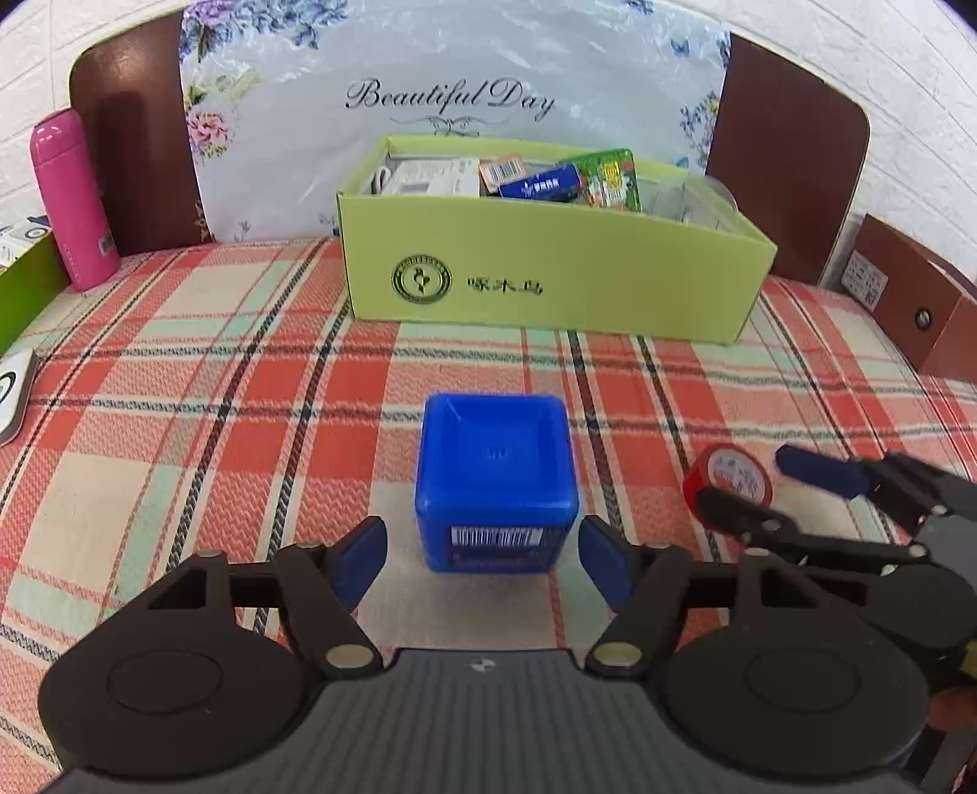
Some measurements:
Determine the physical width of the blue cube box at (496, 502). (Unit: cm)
5.3 cm
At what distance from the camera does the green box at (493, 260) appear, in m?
0.256 m
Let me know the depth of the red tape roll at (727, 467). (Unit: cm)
20.5 cm
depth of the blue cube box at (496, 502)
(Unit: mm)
145 mm
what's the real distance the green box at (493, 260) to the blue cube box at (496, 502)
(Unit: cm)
16.3 cm
